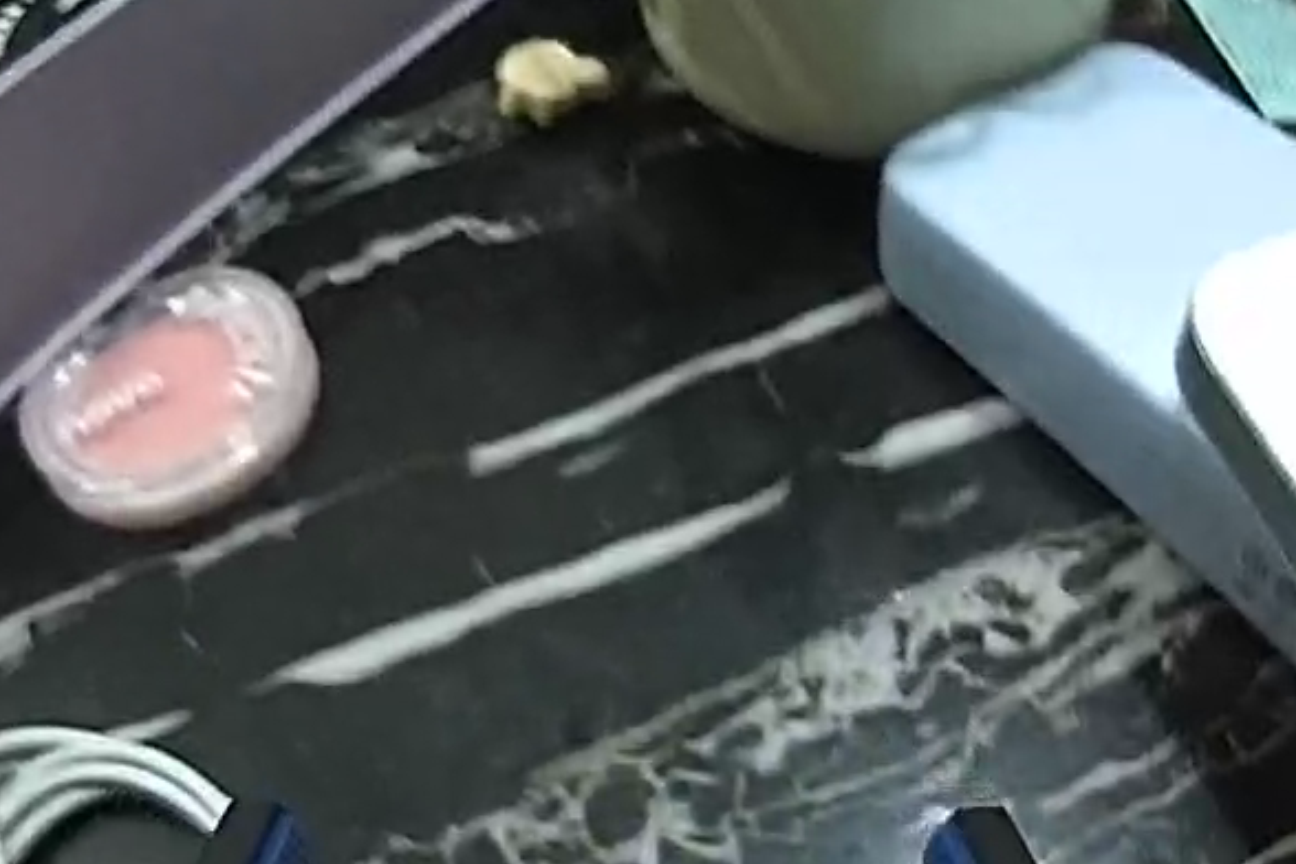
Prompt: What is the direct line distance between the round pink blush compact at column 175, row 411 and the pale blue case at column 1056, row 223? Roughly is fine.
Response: 15 cm.

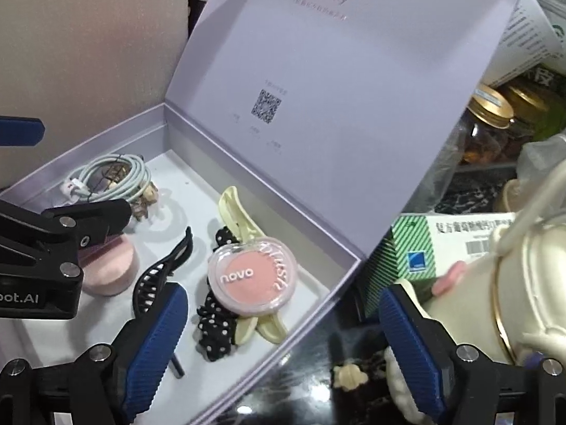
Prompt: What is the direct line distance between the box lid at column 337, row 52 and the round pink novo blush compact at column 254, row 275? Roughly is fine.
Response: 15 cm.

